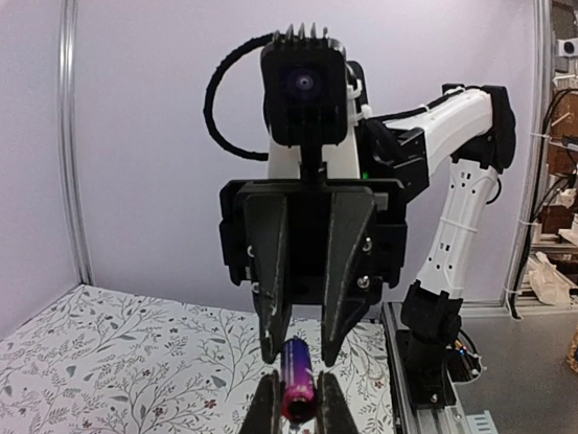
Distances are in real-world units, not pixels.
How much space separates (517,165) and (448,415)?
0.492 meters

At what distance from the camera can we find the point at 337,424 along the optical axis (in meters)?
0.068

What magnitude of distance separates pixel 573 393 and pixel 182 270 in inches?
31.73

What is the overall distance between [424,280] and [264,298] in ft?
1.329

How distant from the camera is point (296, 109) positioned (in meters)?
0.157

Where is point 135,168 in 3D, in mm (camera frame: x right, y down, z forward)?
(-338, -104, 731)

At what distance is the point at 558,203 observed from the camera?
99.0 cm

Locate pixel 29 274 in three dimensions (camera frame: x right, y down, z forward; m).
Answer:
(-0.560, 0.127, 0.627)

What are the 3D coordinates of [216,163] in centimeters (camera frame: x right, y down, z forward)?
(-14.5, -10.6, 69.9)

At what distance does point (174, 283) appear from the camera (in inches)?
30.93

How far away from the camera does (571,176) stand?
60.0cm

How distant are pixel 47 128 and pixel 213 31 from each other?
17.06 inches

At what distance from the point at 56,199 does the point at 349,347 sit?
2.355ft

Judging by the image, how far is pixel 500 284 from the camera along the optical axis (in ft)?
2.246

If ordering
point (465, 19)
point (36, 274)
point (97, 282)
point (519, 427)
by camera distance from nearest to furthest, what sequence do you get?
point (519, 427) < point (465, 19) < point (36, 274) < point (97, 282)

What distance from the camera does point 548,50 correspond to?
0.519m

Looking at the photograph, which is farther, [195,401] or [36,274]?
[36,274]

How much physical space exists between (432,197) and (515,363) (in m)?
0.358

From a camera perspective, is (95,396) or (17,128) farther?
(17,128)

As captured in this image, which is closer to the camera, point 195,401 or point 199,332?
point 195,401

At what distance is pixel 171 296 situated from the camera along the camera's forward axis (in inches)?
31.31

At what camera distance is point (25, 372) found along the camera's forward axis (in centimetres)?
44.7

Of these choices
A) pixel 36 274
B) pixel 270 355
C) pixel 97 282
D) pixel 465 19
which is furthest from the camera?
pixel 97 282
